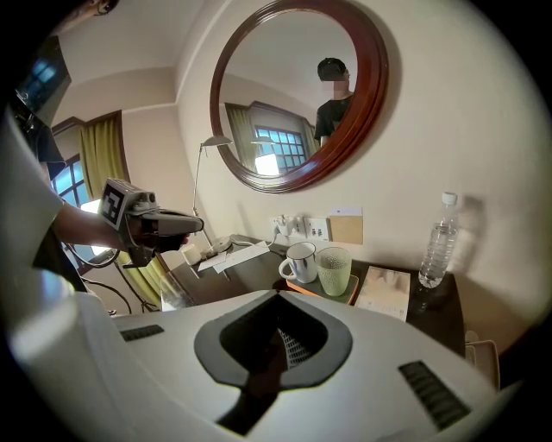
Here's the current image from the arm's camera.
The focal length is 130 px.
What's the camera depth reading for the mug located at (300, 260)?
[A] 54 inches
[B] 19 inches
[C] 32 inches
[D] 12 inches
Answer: [D]
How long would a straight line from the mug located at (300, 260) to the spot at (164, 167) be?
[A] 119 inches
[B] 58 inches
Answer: [B]
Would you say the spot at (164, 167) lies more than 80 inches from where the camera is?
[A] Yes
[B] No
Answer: [B]
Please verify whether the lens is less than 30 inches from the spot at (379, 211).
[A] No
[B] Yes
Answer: [B]
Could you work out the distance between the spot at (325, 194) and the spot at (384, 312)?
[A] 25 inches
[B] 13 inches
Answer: [B]
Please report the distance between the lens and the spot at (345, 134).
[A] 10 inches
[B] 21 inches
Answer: [A]
